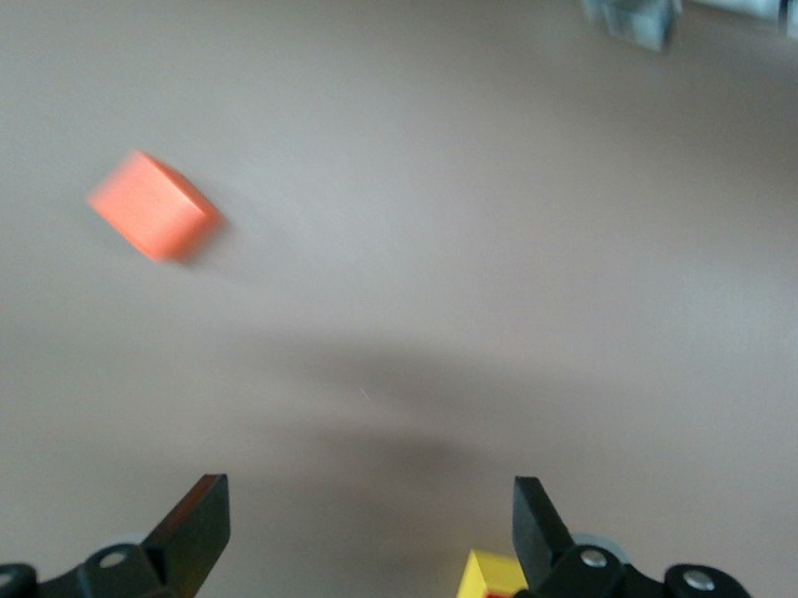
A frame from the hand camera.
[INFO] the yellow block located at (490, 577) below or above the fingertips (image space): below
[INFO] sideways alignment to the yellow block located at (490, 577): 7.7 centimeters right
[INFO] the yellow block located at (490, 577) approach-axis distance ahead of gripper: 19.1 centimeters
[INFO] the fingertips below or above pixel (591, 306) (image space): below
